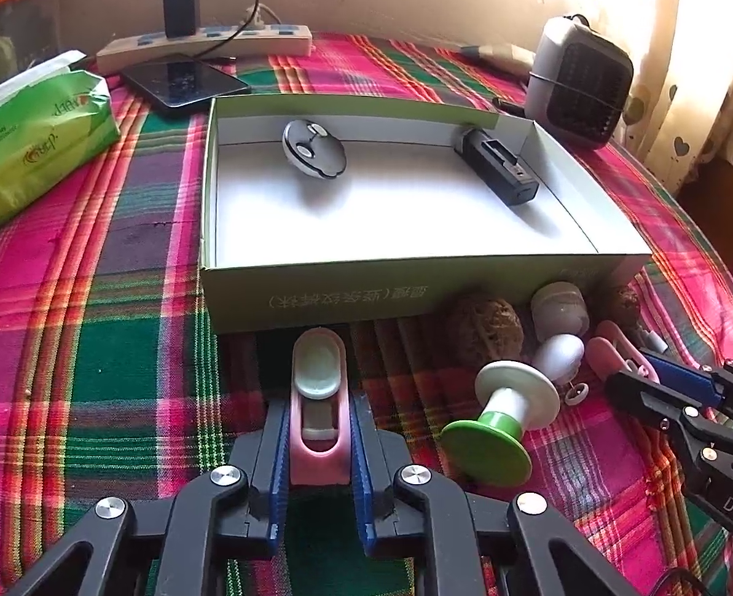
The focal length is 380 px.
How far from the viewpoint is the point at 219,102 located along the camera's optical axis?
0.19 metres

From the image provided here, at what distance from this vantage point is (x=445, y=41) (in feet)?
1.77

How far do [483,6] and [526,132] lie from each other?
0.44m

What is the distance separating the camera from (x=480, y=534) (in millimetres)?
67

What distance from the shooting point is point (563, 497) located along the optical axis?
12.1 centimetres

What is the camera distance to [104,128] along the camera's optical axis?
0.18 m

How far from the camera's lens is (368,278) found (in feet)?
0.43

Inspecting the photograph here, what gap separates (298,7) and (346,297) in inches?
21.27

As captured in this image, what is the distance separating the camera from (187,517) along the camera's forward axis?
5.9cm

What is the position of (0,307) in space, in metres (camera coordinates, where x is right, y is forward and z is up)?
(-0.172, 0.116, -0.003)

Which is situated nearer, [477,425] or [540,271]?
[477,425]

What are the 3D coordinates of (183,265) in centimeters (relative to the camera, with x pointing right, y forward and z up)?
(-8.1, 15.4, 1.5)

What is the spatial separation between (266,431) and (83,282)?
118mm

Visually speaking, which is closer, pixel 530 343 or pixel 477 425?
pixel 477 425

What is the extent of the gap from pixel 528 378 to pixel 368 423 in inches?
2.20

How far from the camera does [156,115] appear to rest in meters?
0.24

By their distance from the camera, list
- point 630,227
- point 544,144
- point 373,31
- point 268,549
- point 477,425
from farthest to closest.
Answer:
point 373,31
point 544,144
point 630,227
point 477,425
point 268,549
